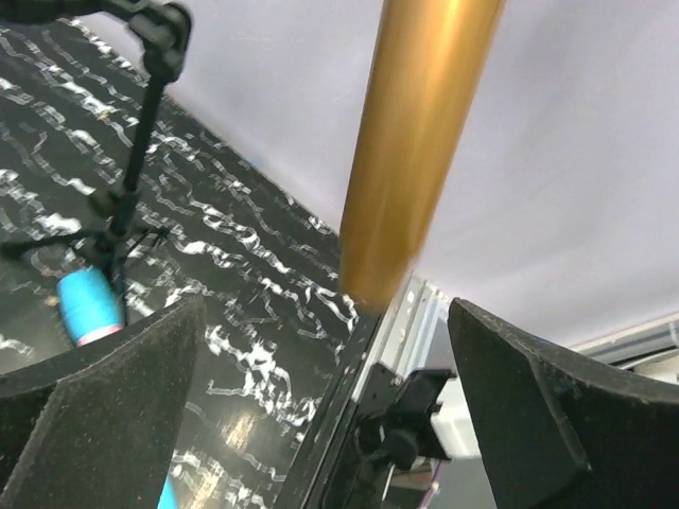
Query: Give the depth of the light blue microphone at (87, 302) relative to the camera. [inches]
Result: Looks like 14.8in.
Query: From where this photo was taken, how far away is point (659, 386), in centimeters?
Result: Looks like 7.4cm.
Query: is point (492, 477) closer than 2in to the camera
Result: No
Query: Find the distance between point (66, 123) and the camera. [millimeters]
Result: It's 495mm away.
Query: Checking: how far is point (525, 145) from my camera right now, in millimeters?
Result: It's about 488mm away.
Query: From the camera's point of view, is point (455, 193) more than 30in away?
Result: No
